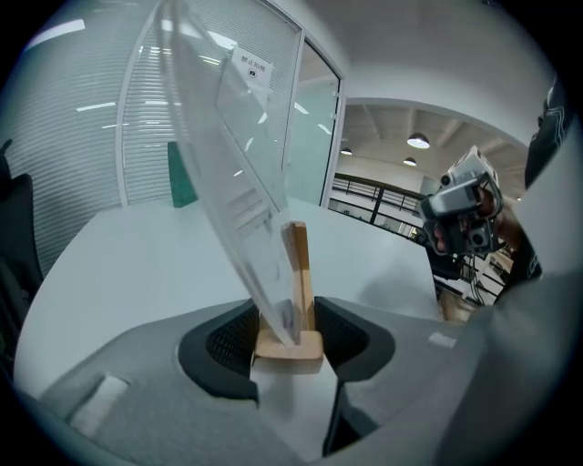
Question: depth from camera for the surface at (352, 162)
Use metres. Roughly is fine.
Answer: 5.2

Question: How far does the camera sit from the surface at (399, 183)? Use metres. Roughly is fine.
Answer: 4.1

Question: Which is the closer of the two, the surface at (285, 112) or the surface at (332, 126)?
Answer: surface at (285, 112)

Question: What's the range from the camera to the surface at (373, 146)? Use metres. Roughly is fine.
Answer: 4.2

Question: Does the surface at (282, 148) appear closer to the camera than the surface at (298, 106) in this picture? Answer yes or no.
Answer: Yes

